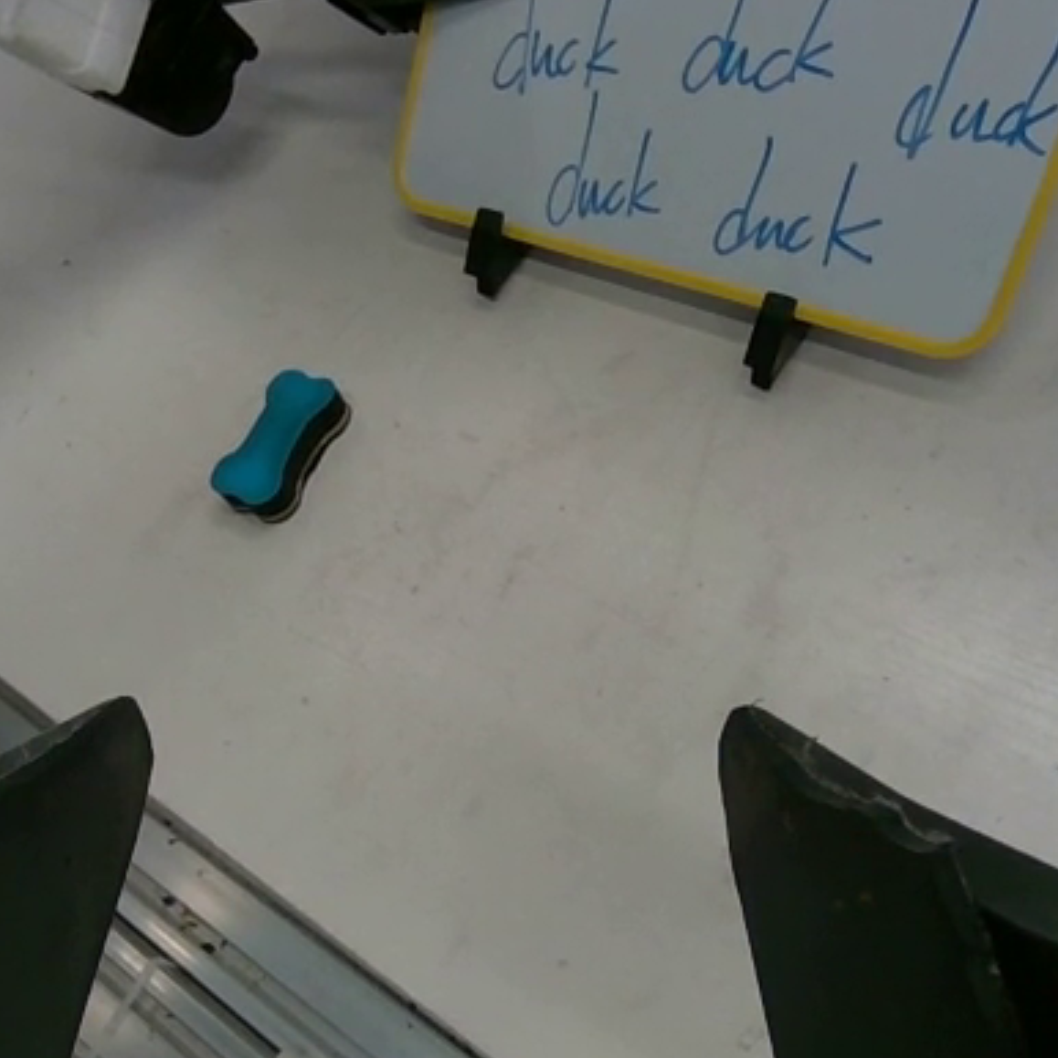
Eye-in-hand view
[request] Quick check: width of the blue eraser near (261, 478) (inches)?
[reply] 1.3in
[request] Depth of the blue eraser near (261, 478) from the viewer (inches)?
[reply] 19.3in
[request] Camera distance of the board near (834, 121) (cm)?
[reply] 42.0cm
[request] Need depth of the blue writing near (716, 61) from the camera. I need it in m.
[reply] 0.441m
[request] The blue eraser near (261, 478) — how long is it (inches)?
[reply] 2.9in
